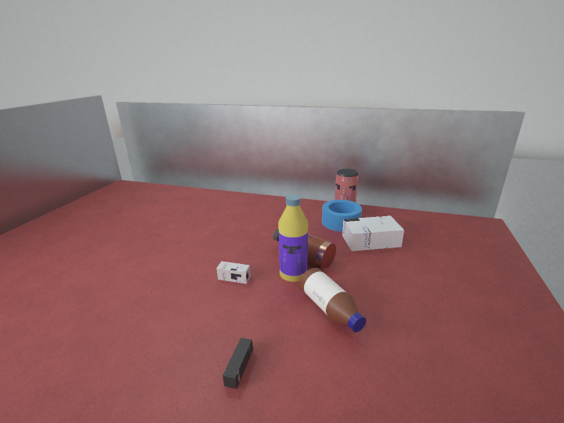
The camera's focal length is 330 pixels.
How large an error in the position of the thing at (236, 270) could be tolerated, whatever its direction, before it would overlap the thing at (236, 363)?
6.7 inches.
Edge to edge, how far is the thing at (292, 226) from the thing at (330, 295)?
1.5 inches.
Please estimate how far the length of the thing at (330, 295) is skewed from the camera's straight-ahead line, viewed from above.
29 deg.
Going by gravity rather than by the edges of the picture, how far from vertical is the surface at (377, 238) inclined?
0 deg.
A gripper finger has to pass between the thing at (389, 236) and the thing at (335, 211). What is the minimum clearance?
0.8 inches.
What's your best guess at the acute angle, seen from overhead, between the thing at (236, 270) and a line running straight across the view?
14 deg.
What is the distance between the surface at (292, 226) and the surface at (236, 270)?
6.2 inches.
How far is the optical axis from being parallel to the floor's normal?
64 deg.
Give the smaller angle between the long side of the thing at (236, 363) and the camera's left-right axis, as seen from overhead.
75 deg.
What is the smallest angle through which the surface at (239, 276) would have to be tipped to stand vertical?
0 deg.
